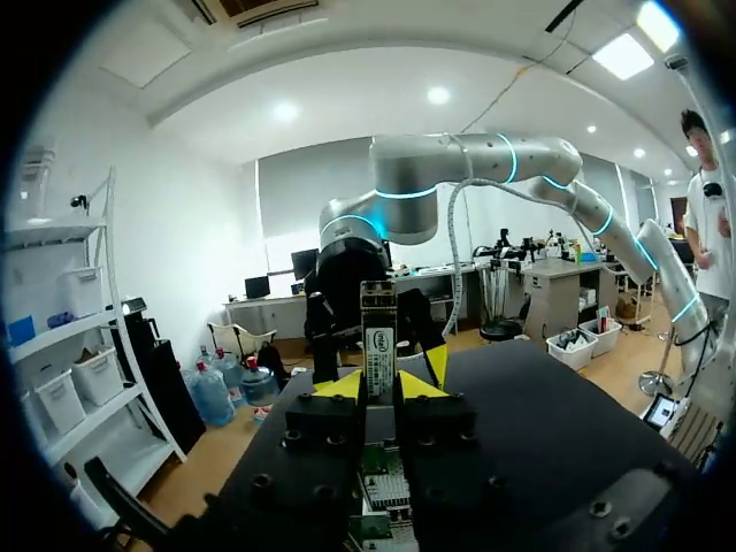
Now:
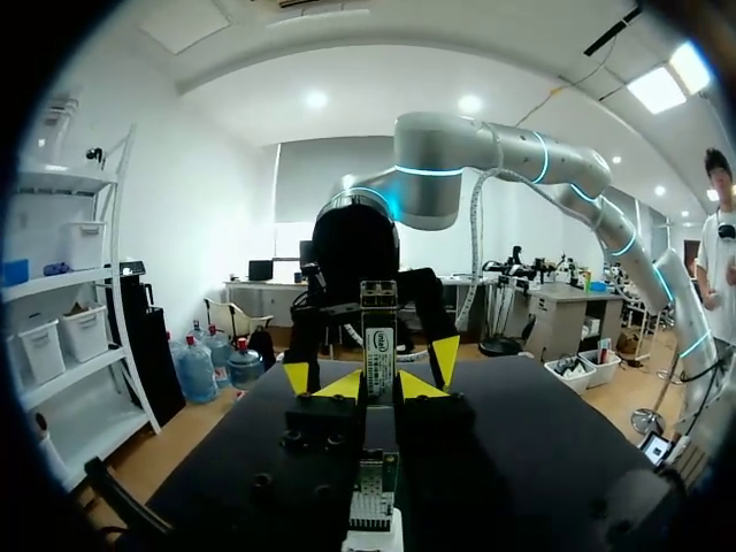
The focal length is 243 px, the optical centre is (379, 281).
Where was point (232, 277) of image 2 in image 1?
[231, 298]
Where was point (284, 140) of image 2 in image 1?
[261, 156]
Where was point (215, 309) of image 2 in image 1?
[220, 332]
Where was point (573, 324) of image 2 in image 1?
[569, 298]
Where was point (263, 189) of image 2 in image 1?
[248, 207]
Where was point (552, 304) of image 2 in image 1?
[545, 281]
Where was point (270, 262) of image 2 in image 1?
[266, 278]
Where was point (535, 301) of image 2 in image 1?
[528, 280]
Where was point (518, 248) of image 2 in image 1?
[505, 231]
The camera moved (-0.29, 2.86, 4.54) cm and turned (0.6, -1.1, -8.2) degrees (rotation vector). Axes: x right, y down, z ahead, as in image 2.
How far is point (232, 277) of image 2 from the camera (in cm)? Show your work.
Same point in image 1: (231, 298)
Lens distortion: too large to triangulate
Depth by eye ≈ 245.7 cm
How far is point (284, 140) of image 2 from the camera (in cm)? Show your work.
Same point in image 1: (261, 156)
Lens distortion: too large to triangulate
Depth by eye ≈ 272.0 cm
